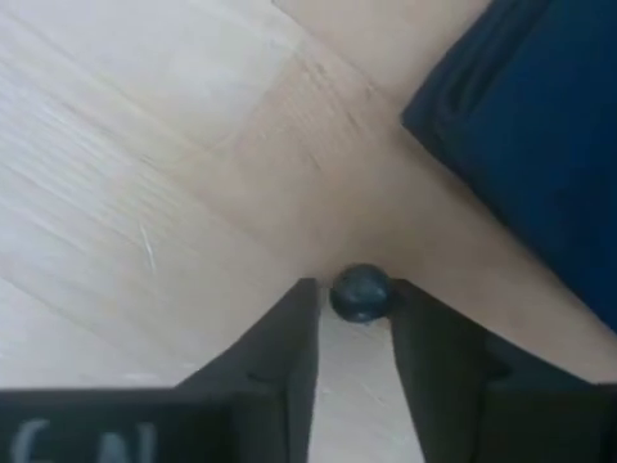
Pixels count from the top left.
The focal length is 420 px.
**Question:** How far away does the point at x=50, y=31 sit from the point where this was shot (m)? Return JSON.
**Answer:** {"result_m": 0.089}

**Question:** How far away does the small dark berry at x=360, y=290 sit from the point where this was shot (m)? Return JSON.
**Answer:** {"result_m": 0.098}

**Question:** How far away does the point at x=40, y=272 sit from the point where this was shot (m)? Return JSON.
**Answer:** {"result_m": 0.100}

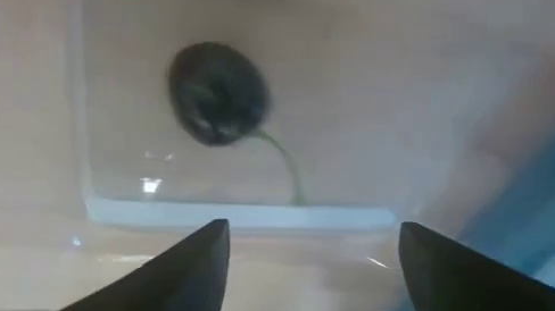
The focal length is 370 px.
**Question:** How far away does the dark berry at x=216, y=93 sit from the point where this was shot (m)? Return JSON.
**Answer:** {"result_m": 0.111}

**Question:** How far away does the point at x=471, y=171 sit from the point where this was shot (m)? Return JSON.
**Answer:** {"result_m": 0.154}

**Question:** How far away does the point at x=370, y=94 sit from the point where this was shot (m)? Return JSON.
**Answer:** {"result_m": 0.121}

